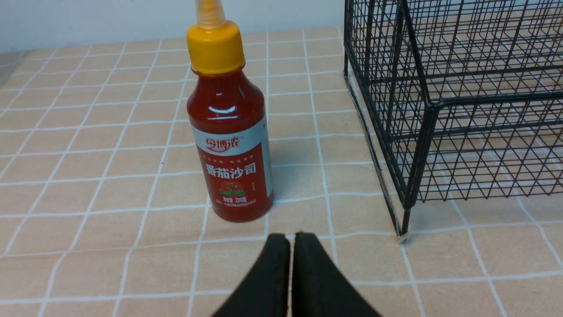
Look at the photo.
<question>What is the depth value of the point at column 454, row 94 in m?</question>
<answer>0.420</answer>
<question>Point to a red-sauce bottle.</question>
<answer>column 231, row 132</answer>
